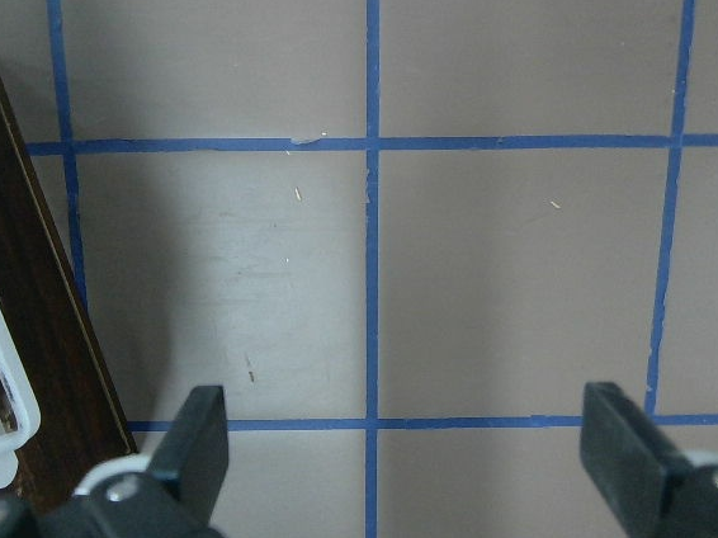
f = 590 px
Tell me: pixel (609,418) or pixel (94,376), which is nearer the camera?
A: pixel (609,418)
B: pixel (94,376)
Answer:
A: pixel (609,418)
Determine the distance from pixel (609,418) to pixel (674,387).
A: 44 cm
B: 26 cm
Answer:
A: 44 cm
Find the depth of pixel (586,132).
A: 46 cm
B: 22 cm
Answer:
A: 46 cm
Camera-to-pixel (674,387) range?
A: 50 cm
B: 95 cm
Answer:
A: 50 cm
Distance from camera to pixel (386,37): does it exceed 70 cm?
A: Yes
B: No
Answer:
B: No
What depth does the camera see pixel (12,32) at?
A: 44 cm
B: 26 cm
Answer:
A: 44 cm
